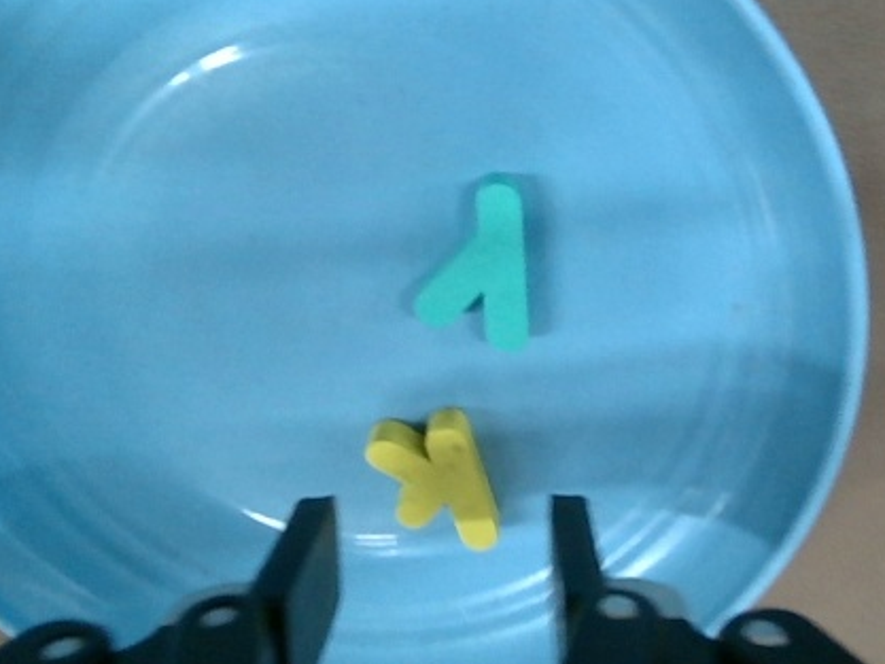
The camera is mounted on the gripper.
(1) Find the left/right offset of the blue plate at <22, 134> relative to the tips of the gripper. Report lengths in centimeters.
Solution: 8.0 cm left, approximately.
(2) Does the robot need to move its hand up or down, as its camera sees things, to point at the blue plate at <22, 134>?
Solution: I'd say up.
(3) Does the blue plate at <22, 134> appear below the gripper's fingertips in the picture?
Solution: No.
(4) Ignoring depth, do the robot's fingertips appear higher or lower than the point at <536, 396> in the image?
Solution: The robot's fingertips are lower in the image.
